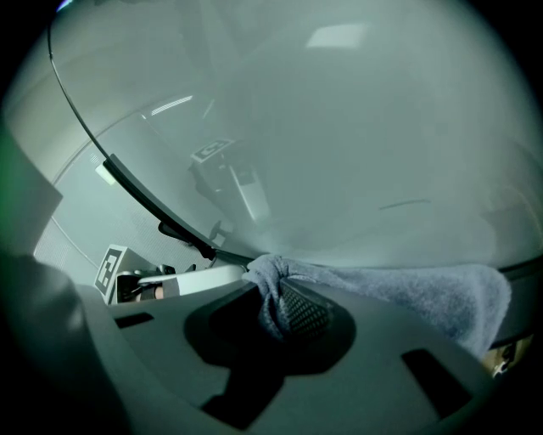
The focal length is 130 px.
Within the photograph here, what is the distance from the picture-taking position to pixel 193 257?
3.820 feet

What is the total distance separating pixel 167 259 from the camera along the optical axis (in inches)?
38.73

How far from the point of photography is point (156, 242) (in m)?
0.936
